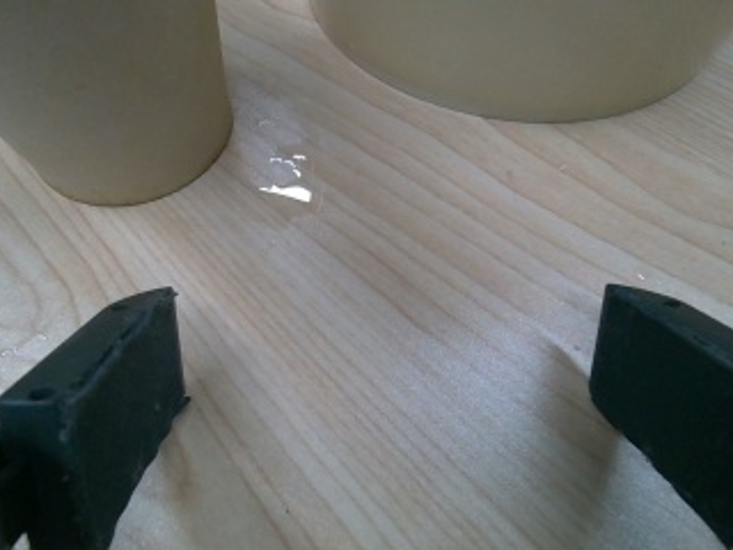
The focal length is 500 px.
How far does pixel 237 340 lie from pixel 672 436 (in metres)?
0.079

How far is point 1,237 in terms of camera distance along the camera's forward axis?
0.114 meters

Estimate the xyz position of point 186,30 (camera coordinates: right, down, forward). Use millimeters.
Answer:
(-35, -48, 95)

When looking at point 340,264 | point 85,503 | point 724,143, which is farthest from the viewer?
point 724,143

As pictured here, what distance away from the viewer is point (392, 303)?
111 mm

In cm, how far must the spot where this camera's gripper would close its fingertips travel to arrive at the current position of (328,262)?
1.7

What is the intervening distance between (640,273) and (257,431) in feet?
0.303

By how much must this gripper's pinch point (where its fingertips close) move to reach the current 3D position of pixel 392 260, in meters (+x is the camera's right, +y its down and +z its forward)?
(0.003, -0.012, 0.004)

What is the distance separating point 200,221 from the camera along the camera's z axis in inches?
4.67

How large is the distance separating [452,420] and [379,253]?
0.041 meters

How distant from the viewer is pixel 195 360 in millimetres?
102

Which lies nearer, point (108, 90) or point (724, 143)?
point (108, 90)

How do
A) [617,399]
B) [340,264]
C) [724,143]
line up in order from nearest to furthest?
1. [617,399]
2. [340,264]
3. [724,143]

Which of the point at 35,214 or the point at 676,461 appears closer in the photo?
the point at 676,461

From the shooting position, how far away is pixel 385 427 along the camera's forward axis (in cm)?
9.8

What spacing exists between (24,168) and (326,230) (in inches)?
3.19

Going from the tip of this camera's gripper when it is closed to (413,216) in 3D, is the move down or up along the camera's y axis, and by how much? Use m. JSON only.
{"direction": "up", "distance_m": 0.023}

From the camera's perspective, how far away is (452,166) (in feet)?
0.427

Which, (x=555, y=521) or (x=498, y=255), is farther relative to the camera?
(x=498, y=255)

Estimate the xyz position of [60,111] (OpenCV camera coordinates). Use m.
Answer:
(-0.058, -0.031, 0.090)

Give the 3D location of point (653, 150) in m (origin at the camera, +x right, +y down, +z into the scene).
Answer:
(0.076, -0.033, 0.136)

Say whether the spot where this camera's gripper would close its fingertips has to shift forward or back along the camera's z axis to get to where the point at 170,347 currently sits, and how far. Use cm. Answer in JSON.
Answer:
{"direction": "back", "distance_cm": 2.9}

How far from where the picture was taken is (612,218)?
0.125 meters

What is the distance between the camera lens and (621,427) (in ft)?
0.275

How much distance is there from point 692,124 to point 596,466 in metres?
0.101

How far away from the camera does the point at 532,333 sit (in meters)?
0.109
